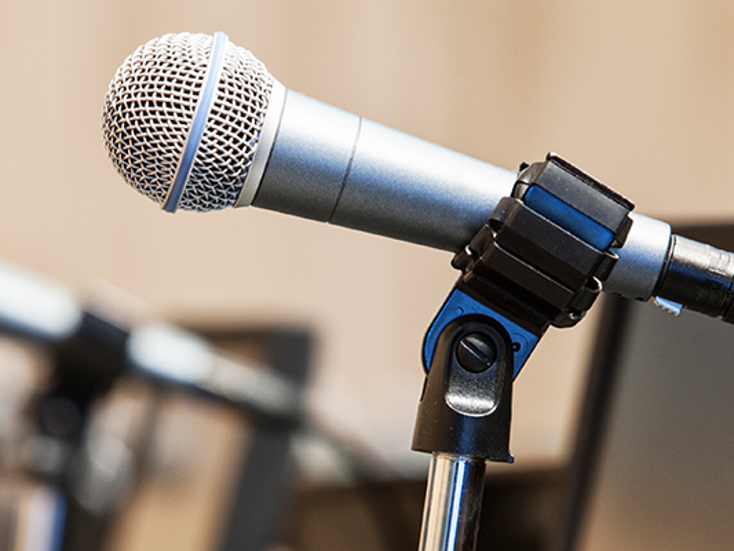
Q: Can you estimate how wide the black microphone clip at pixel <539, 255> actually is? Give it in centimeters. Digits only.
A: 3.6
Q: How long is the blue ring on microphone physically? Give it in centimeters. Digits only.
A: 5.1
